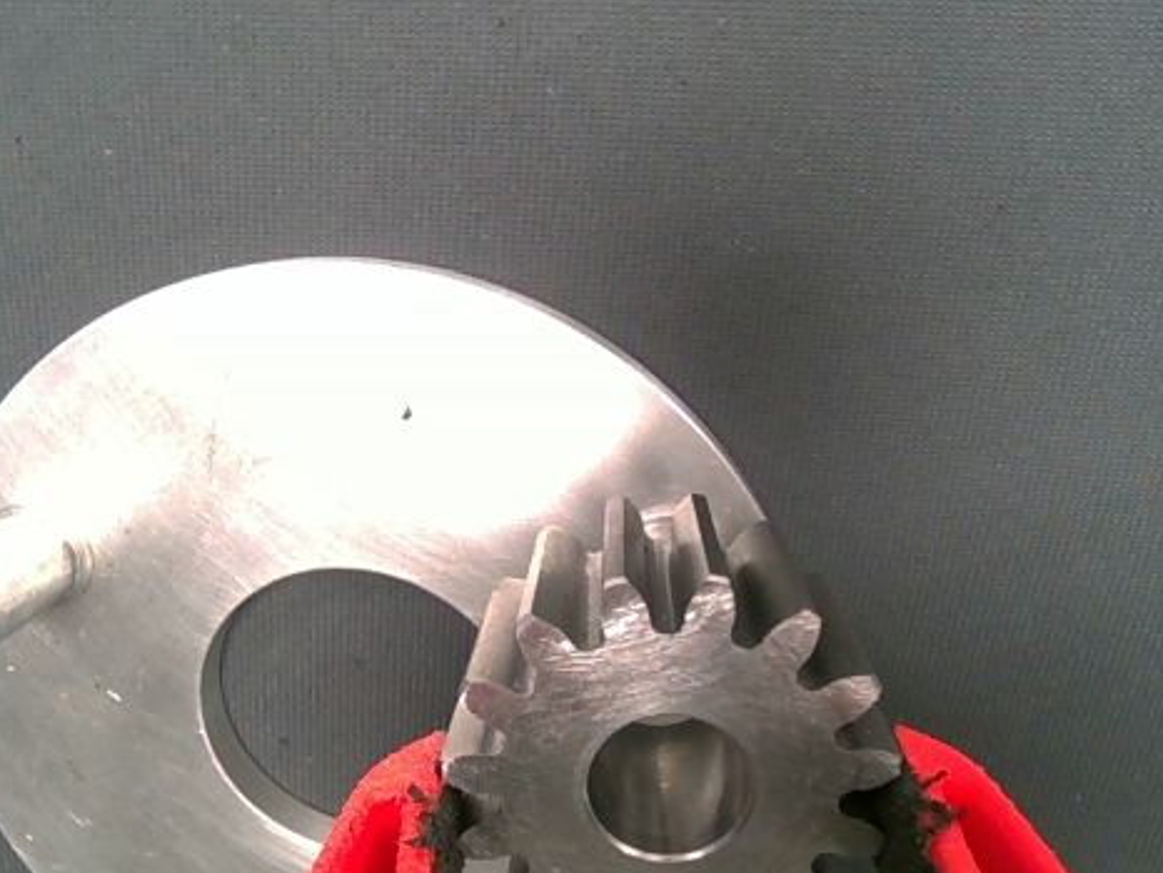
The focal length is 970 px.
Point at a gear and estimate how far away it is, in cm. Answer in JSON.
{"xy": [662, 737], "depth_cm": 9.3}
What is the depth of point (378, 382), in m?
0.125
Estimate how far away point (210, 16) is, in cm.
12.0
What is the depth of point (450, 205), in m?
0.126
